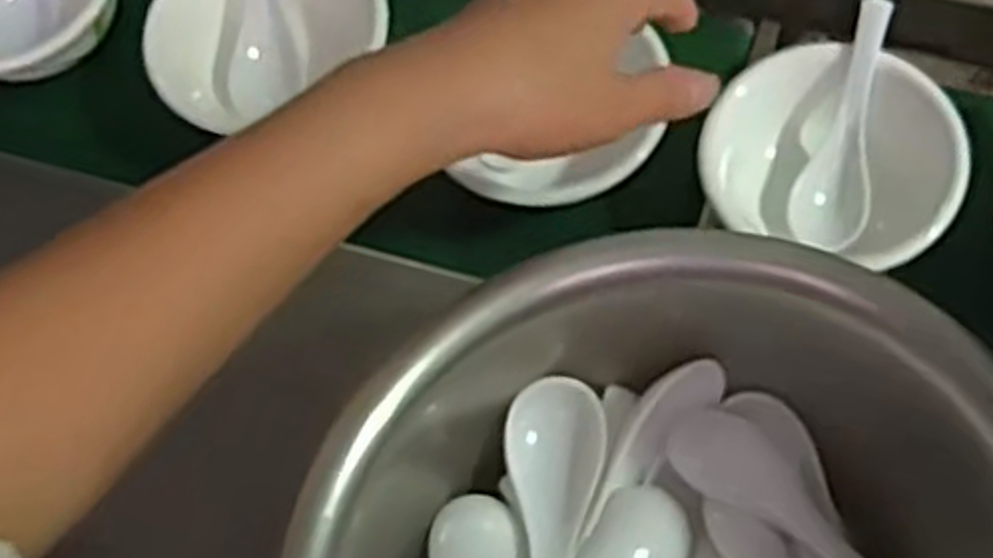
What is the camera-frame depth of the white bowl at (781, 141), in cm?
53.1
